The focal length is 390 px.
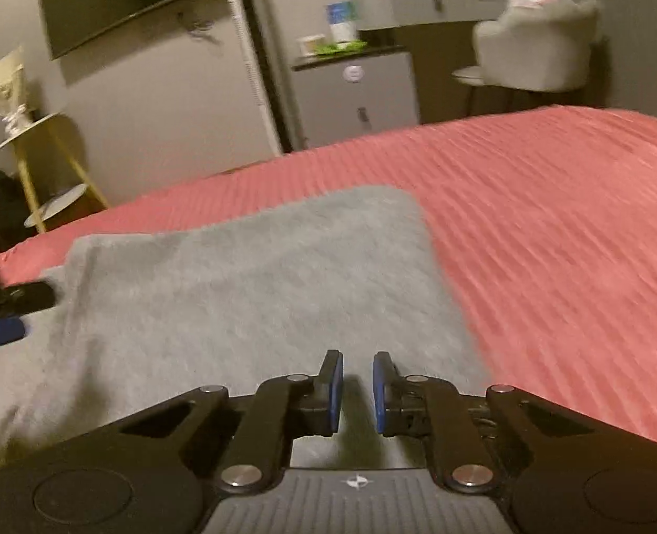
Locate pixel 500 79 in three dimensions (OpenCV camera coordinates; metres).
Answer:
(0.556, -0.621, 1.101)

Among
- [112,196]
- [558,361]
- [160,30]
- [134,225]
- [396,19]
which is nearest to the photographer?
[558,361]

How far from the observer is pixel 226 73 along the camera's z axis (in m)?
1.600

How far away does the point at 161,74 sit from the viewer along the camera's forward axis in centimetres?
155.8

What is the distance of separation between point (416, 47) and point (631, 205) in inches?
48.28

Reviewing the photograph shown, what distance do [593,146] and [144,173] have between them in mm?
1937

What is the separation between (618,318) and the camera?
0.552ft

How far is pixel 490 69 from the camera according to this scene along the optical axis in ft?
3.561

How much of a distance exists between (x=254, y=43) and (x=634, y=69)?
1.396m

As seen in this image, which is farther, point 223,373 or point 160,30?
point 160,30

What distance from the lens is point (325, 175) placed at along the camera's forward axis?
40.2 cm

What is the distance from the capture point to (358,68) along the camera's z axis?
1209 mm

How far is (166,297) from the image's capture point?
0.702ft

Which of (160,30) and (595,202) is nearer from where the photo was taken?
(595,202)

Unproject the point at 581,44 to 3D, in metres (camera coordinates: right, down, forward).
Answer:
(0.818, -0.740, 0.938)

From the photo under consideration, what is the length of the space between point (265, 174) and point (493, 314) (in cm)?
32.2

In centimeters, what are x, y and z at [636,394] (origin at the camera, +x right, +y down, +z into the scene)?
(14.0, 6.0, 13.2)

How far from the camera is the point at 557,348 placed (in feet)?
0.552

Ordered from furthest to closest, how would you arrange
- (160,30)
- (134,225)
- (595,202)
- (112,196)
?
1. (112,196)
2. (160,30)
3. (134,225)
4. (595,202)

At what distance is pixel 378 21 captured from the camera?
1.175m

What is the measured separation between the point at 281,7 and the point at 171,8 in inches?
20.70

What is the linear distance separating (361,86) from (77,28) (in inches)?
53.48

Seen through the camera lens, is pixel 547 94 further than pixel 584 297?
Yes
